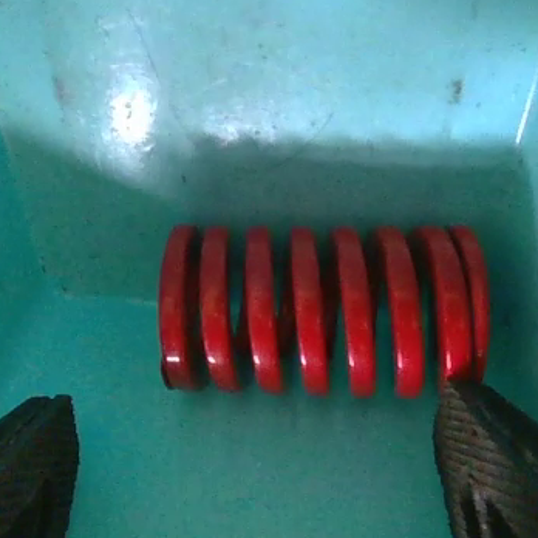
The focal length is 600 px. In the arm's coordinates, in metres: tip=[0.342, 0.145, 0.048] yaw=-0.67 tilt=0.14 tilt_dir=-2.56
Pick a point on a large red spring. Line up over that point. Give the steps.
Large red spring: at (292, 309)
Going straight down, the gripper lands at: (245, 387)
Gap right in the image: about 0.007 m
Gap up in the image: about 0.013 m
Image right, in the arm's axes = (cos(yaw), sin(yaw)) = (cos(-0.67), sin(-0.67)) = (0.784, -0.621)
Image up, in the arm's axes = (-sin(yaw), cos(yaw)) = (0.621, 0.784)
Move = gap right * image right + gap up * image up = 0.007 * (0.784, -0.621) + 0.013 * (0.621, 0.784) = (0.014, 0.006) m
New position = tip + move = (0.342, 0.145) + (0.014, 0.006) = (0.356, 0.151) m
Distance to move = sqrt(0.014^2 + 0.006^2) = 0.015 m
Lined up to begin with (within 0.02 m)? 0.015 < 0.02, so yes
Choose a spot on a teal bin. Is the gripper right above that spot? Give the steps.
Teal bin: at (31, 57)
Going straight down, the gripper lands at: (245, 387)
Gap right in the image: about -0.036 m
Gap up in the image: about 0.048 m
Image right, in the arm's axes = (cos(yaw), sin(yaw)) = (cos(-0.67), sin(-0.67)) = (0.784, -0.621)
Image up, in the arm's axes = (-sin(yaw), cos(yaw)) = (0.621, 0.784)
Move = gap right * image right + gap up * image up = -0.036 * (0.784, -0.621) + 0.048 * (0.621, 0.784) = (0.002, 0.060) m
New position = tip + move = (0.342, 0.145) + (0.002, 0.060) = (0.344, 0.205) m
Distance to move = sqrt(0.002^2 + 0.060^2) = 0.060 m
Lined up (within 0.02 m)? 0.060 >= 0.02, so no
